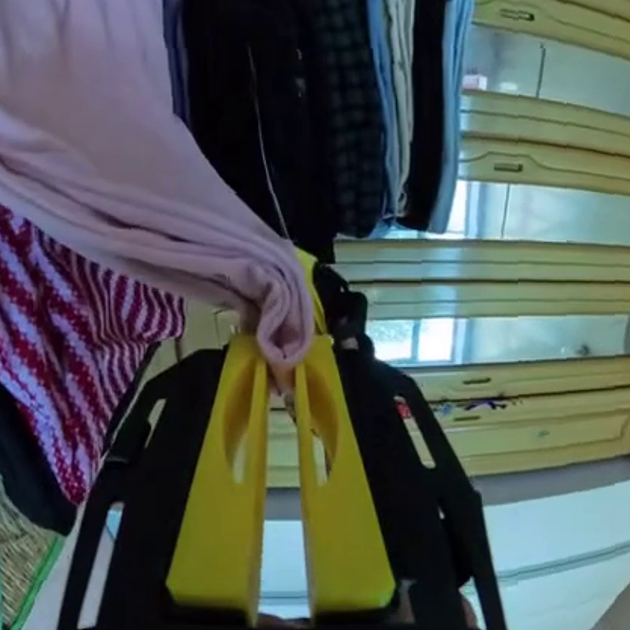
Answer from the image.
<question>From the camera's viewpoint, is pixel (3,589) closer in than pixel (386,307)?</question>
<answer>Yes.</answer>
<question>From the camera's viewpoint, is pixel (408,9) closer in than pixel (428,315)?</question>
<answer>Yes.</answer>
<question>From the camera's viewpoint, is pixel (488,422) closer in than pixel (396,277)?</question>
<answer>No.</answer>
